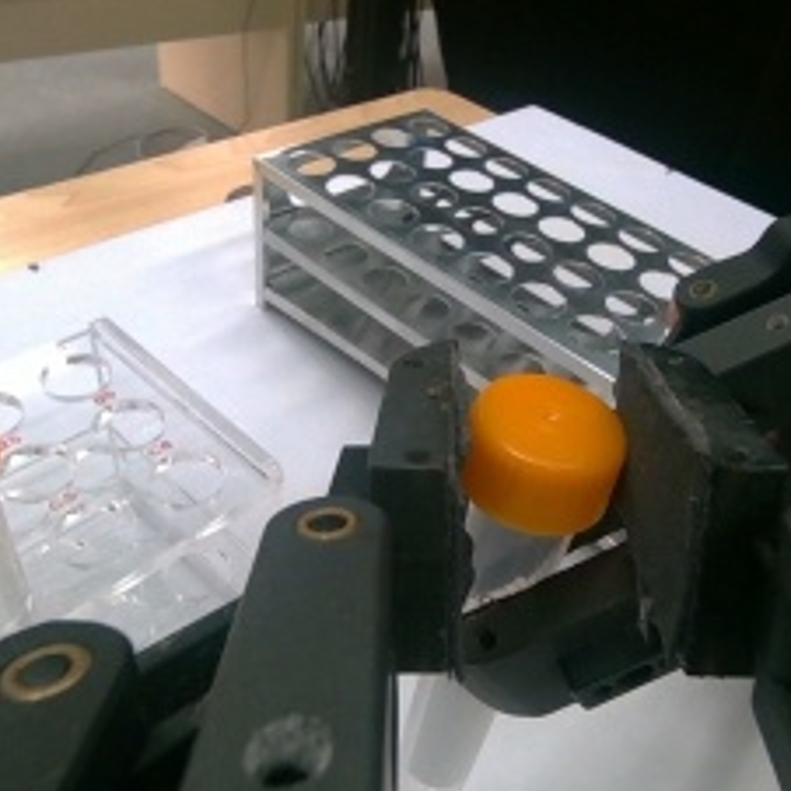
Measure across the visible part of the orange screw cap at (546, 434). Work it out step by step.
True size ≈ 2.1 cm
Edges: (515, 530), (564, 383)
Size in pixels = √((564 - 515)² + (530 - 383)²) = 155 px
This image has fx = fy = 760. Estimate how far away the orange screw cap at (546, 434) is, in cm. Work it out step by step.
Distance from the camera = focal length · true size / size in pixels = 760 · 2.1 / 155 = 10.3 cm
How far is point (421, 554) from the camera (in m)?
0.080
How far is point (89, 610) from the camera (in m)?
0.155
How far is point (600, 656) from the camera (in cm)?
10.6
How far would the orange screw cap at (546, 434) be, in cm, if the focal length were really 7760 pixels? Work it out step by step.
Distance from the camera = focal length · true size / size in pixels = 7760 · 2.1 / 155 = 105.1 cm
